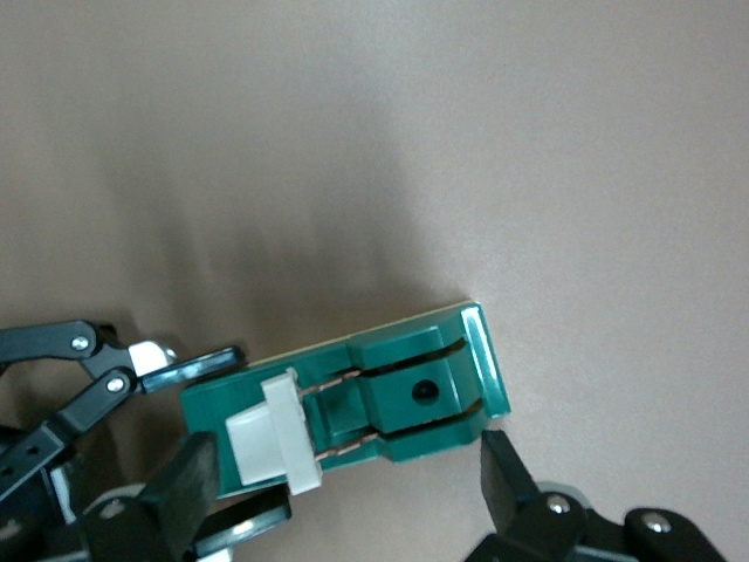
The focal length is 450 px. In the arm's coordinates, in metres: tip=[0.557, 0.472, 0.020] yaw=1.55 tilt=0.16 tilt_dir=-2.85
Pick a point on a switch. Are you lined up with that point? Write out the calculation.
Switch: pixel (398, 391)
Going straight down, the gripper lands at: (347, 447)
Gap right in the picture ≈ 0.019 m
Gap up in the picture ≈ 0.023 m
Picture right, in the arm's axes = (cos(yaw), sin(yaw)) = (cos(1.55), sin(1.55)) = (0.021, 1.000)
Picture up, in the arm's axes = (-sin(yaw), cos(yaw)) = (-1.000, 0.021)
Move = gap right × picture right + gap up × picture up = 0.019 × (0.021, 1.000) + 0.023 × (-1.000, 0.021) = (-0.023, 0.019) m
Goal = tip + move = (0.557, 0.472) + (-0.023, 0.019) = (0.534, 0.491) m
Distance to move = √((-0.023)² + 0.019²) = 0.030 m
Lined up (within 0.02 m)? 0.030 ≥ 0.02, so no
